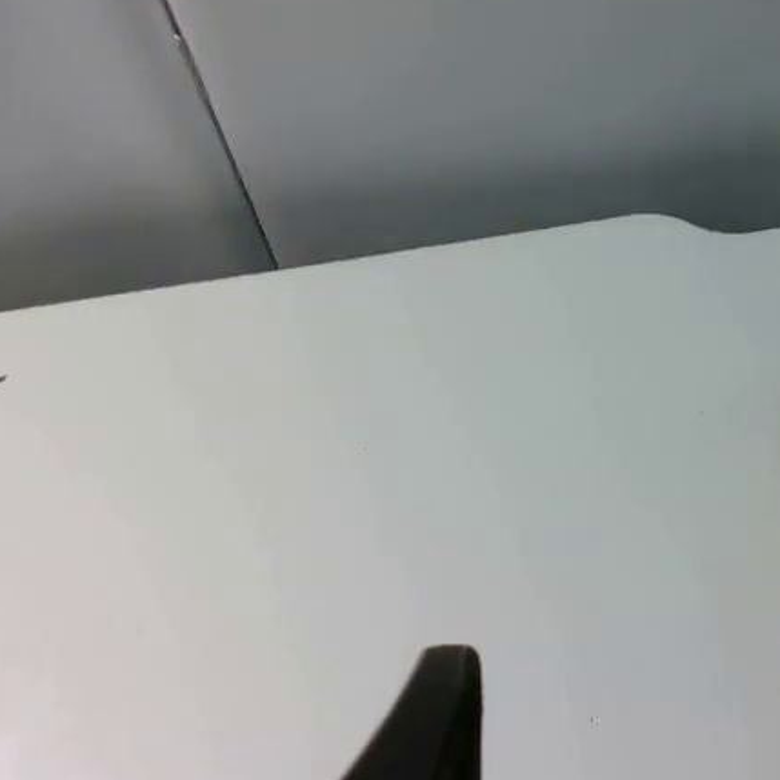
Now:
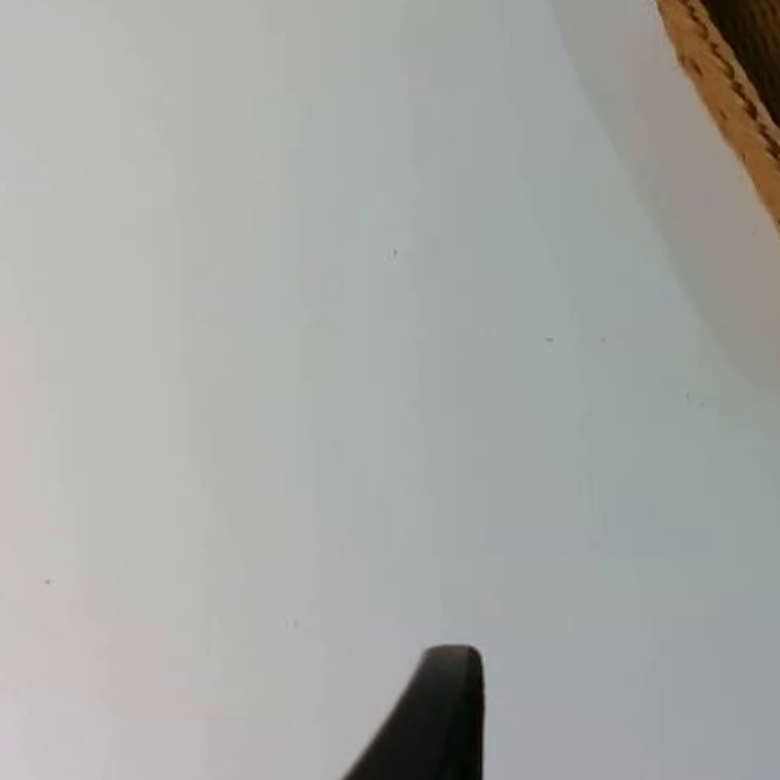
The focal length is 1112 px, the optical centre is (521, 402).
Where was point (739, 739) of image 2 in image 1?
out of view
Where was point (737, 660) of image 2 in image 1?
out of view
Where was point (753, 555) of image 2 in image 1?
out of view
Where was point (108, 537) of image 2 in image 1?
out of view
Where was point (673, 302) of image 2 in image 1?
out of view
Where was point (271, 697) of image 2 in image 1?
out of view
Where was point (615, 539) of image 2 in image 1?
out of view
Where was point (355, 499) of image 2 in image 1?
out of view
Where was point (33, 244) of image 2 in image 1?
[256, 658]
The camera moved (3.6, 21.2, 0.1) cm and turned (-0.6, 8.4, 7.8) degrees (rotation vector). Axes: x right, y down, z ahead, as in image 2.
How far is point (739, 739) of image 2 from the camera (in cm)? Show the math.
In image 1: out of view, so can't triangulate
Depth ≈ 37.4 cm
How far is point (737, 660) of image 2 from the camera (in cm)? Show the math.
In image 1: out of view, so can't triangulate
Depth ≈ 38.8 cm
